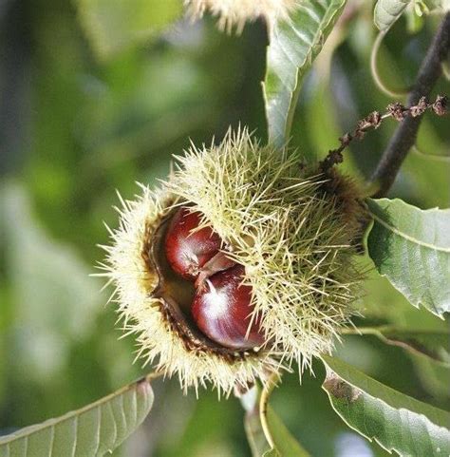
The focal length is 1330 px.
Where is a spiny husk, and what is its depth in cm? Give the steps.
Location: (259, 241)
Edge pixels: (138, 333), (352, 184)
Size in pixels = √((352 - 138)² + (333 - 184)²) = 261 px
True size ≈ 7.0 cm
Depth = focal length · true size / size in pixels = 1330 · 7.0 / 261 = 35.7 cm
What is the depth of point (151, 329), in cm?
37.4
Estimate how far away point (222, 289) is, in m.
0.365
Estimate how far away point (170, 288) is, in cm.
37.9
